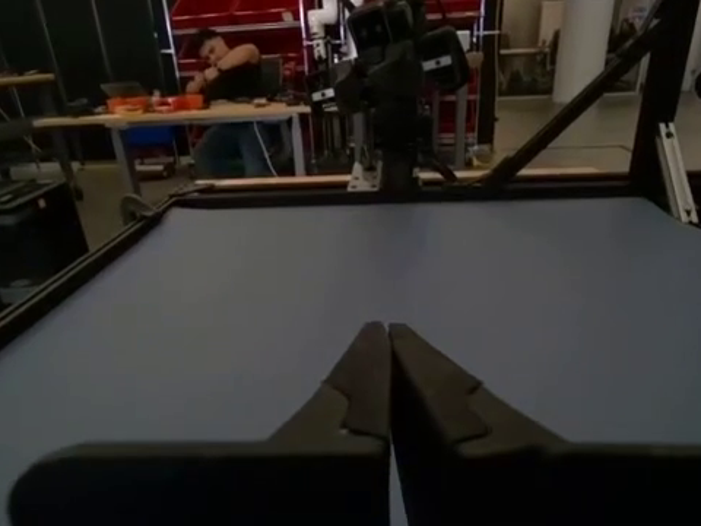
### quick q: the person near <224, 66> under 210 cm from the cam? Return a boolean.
False

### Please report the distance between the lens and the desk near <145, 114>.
283.1 cm.

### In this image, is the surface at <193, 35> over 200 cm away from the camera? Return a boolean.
True

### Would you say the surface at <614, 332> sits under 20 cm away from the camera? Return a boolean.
False

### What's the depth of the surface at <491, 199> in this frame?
72.8 cm.

